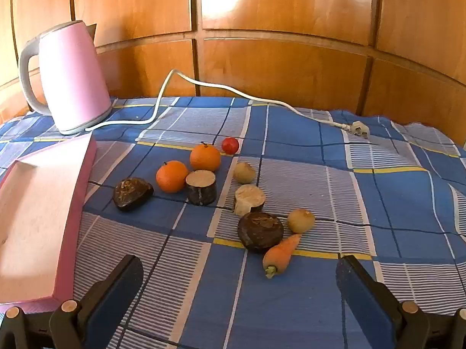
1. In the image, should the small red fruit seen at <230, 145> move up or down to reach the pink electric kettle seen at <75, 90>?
Up
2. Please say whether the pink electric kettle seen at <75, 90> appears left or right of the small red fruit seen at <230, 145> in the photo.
Left
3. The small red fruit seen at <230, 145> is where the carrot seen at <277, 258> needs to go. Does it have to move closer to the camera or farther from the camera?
Farther
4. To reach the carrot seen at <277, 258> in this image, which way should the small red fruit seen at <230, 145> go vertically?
Down
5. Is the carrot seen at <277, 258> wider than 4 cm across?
No
